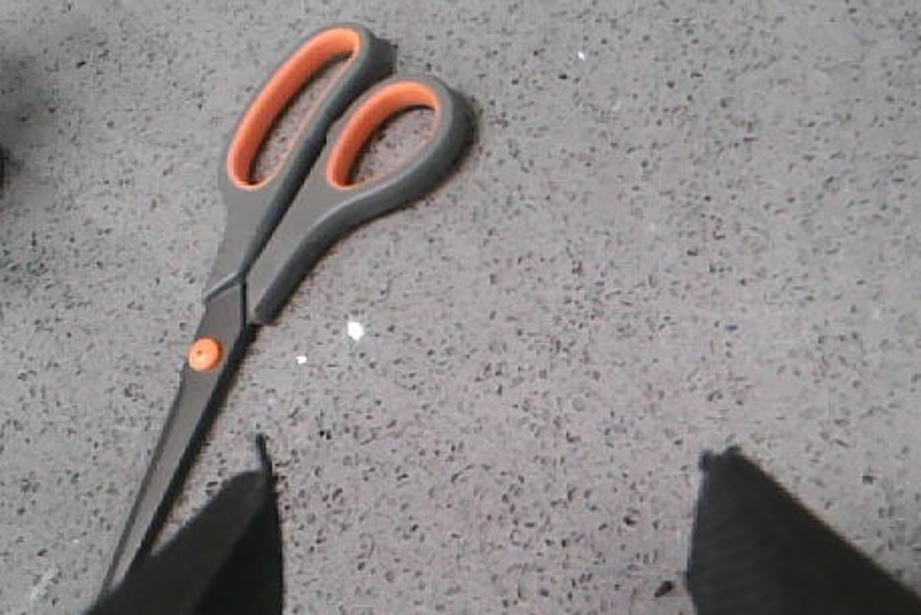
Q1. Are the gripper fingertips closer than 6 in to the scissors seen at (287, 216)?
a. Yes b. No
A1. b. No

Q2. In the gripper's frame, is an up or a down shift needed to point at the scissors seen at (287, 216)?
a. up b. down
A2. b. down

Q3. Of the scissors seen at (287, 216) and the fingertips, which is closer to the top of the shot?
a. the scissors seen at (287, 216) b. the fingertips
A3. a. the scissors seen at (287, 216)

